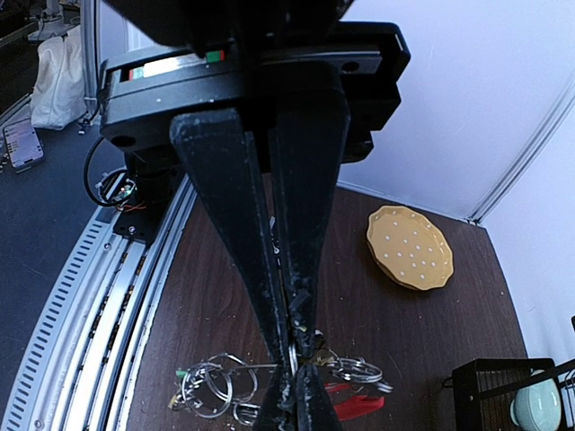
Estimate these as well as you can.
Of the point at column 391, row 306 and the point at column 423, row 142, the point at column 423, row 142 is higher.
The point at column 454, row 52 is 13.1 inches above the tabletop.
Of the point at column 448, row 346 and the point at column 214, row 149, the point at column 214, row 149 is higher.
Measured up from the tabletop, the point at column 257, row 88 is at 14.0 inches.
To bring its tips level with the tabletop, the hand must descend 11.4 inches.
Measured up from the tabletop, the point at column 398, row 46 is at 14.8 inches.
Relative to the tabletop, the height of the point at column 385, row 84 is 14.2 inches.
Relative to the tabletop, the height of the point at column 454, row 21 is 15.4 inches.
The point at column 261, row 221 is 13.0 inches above the tabletop.
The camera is 15.4 inches above the tabletop.
